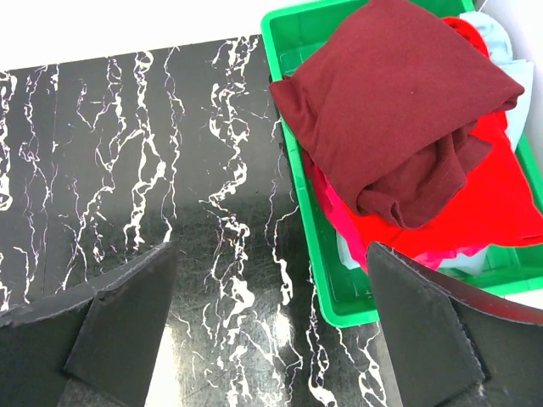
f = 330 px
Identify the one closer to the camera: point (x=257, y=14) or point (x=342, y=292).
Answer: point (x=342, y=292)
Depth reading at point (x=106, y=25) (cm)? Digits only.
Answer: 48.1
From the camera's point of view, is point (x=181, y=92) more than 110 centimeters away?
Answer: nope
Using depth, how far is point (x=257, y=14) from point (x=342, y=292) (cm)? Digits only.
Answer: 39.6
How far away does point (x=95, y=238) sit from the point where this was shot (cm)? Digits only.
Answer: 42.0
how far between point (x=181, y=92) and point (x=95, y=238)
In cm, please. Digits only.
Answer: 22.4
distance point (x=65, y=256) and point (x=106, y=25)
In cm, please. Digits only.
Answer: 33.5
